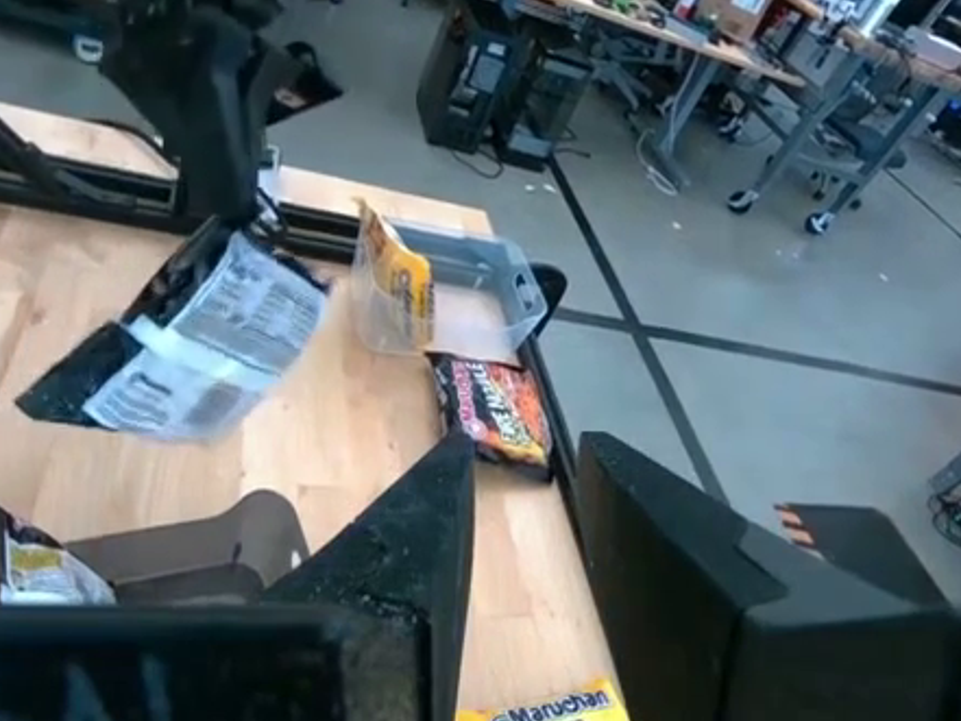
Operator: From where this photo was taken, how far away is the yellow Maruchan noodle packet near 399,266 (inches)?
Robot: 26.7 inches.
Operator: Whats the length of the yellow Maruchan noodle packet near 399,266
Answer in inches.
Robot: 5.4 inches.
